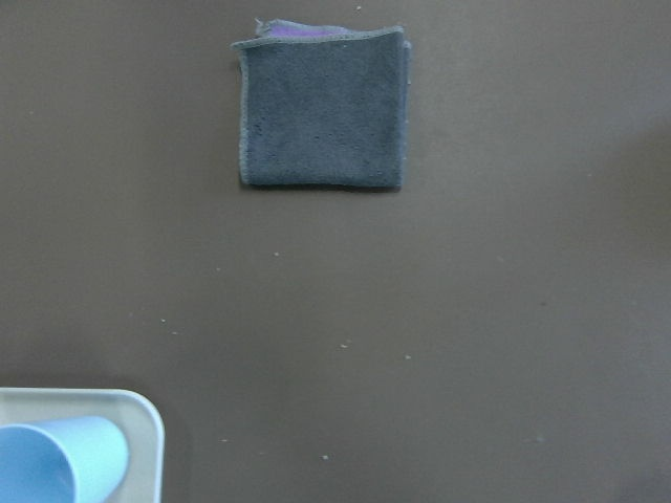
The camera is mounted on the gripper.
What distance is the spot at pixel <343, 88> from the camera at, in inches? About 14.5 in.
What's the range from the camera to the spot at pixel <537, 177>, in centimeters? About 36.2 cm.
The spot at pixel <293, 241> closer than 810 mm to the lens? Yes.
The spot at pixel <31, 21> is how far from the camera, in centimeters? About 39.9 cm.
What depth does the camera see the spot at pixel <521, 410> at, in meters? About 0.337 m.
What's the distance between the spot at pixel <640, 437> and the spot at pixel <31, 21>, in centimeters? About 56.4 cm.
